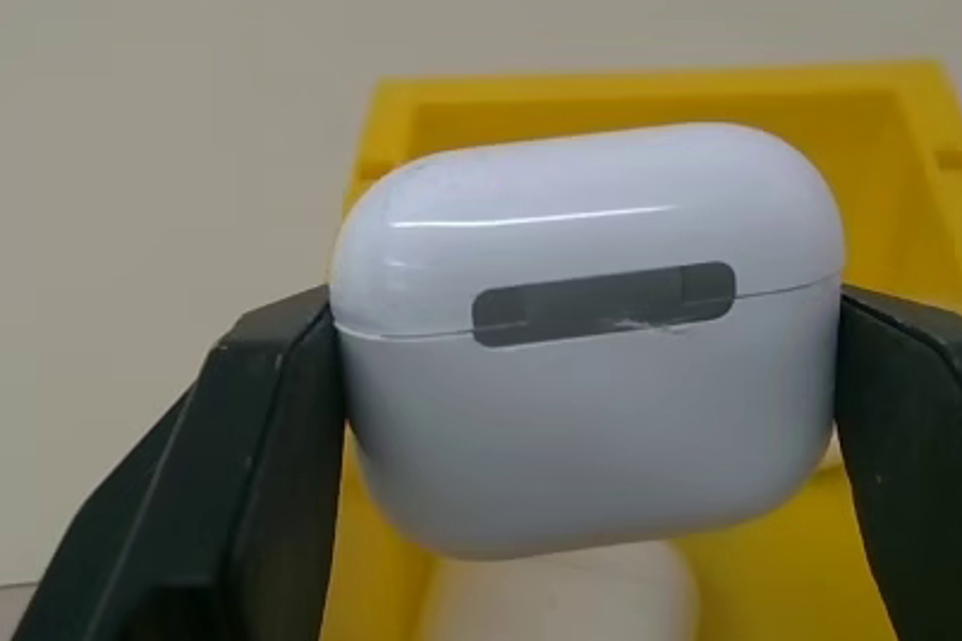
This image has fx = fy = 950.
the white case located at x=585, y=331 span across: 4.7 centimeters.
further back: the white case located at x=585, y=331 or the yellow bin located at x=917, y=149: The yellow bin.
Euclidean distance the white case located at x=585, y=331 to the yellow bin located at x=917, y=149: 10.9 centimeters.
